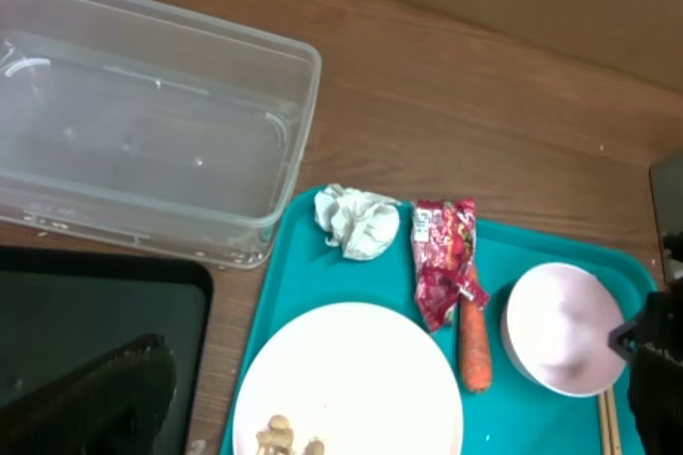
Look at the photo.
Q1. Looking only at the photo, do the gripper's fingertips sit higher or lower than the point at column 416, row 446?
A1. Higher

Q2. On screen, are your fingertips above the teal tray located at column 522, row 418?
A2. Yes

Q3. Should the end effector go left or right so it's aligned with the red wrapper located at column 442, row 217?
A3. Right

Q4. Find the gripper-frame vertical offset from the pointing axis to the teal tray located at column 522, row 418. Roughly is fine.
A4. 31 centimeters down

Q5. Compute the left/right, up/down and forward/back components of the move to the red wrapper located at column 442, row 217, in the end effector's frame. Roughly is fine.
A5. 4 centimeters right, 16 centimeters down and 35 centimeters forward

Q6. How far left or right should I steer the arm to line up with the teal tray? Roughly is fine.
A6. 11 centimeters right

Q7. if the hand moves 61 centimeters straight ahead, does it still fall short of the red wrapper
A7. No

